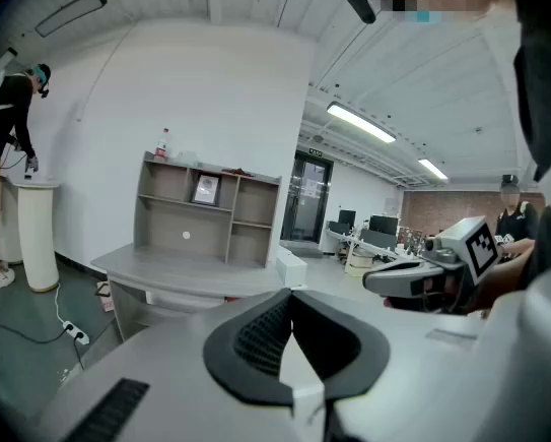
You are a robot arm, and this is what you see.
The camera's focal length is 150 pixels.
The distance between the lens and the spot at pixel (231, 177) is 1.037 m.
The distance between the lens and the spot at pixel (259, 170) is 1.069 m.
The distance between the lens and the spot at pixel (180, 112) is 0.896 m.
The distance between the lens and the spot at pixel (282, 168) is 1.104 m.
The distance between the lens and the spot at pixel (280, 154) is 1.087 m.
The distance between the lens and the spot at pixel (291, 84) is 1.027 m.
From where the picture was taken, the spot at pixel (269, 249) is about 1.008 m away.
